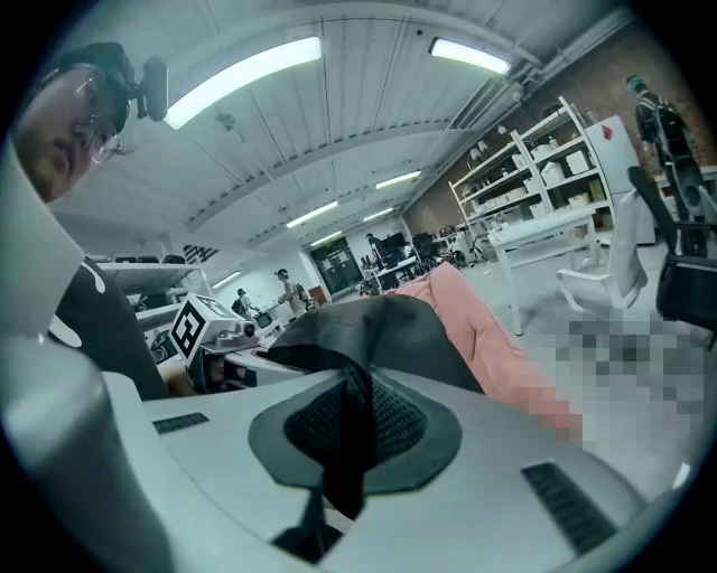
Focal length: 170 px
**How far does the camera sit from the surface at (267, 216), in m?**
3.437m.

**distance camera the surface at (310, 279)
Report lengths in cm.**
489.9cm.

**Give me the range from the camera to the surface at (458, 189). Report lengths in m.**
3.546m.

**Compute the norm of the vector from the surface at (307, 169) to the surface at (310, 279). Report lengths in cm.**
303.7cm.

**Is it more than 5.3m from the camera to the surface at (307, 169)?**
Nope.

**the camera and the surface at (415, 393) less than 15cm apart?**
Yep.

